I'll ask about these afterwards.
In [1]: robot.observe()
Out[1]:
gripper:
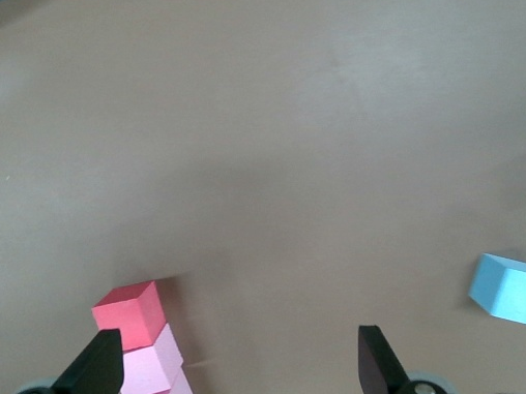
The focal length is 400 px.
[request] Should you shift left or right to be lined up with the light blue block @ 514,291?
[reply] right
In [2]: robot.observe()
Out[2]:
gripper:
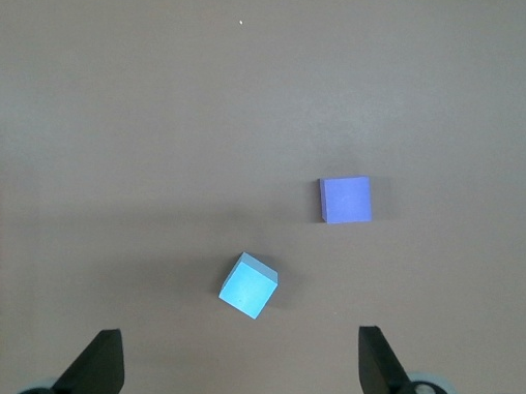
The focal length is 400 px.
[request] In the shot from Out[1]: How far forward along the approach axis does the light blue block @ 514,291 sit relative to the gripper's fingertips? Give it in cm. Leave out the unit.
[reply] 27.6
